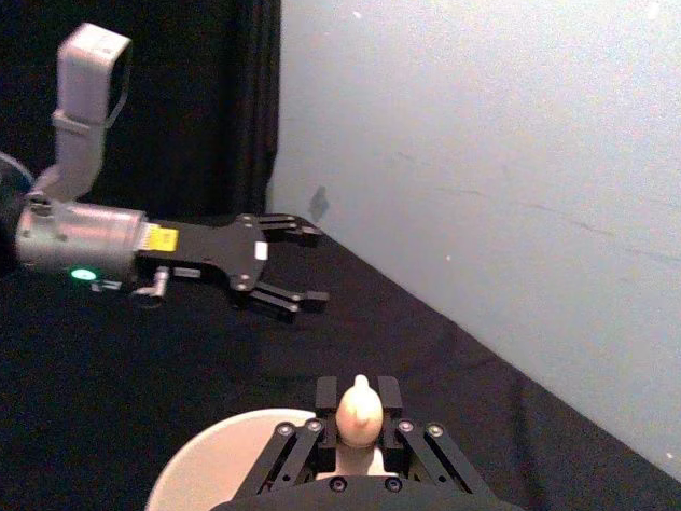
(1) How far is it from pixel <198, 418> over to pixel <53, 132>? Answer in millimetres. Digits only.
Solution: 719
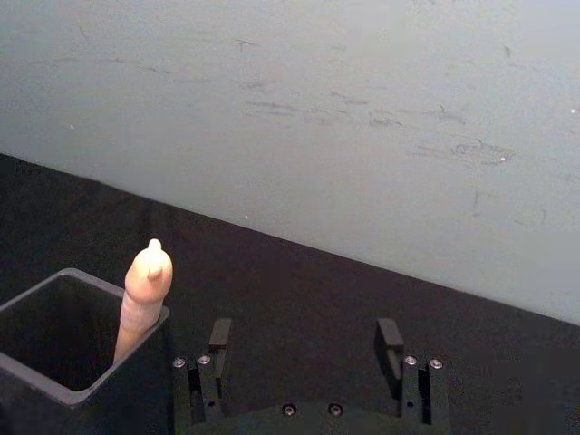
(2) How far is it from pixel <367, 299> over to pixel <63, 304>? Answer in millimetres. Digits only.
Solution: 275
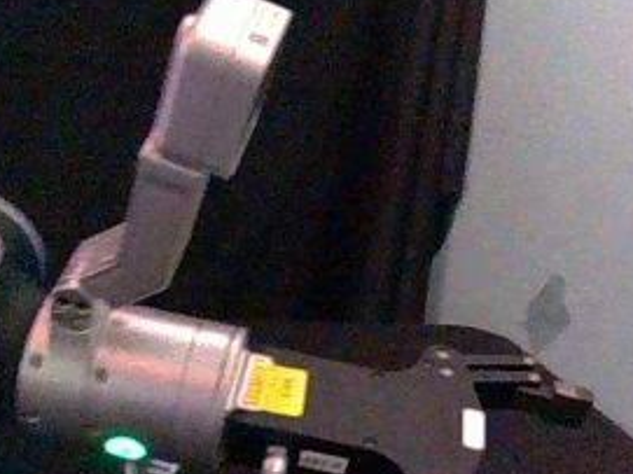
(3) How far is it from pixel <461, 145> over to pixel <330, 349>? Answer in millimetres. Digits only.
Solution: 294
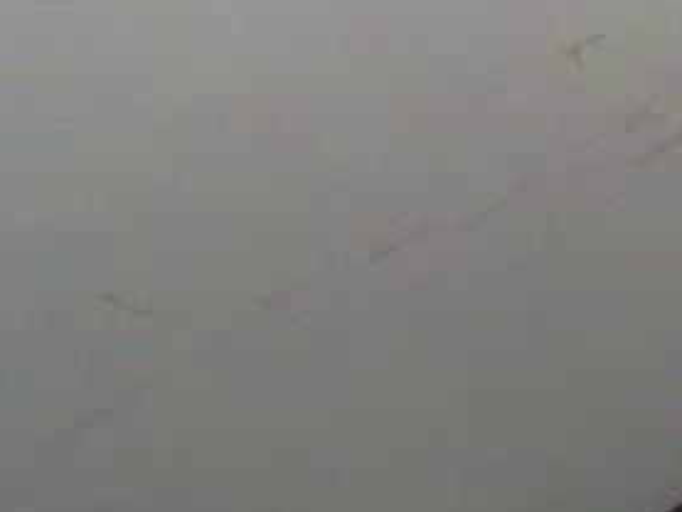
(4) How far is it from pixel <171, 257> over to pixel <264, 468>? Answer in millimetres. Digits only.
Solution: 101
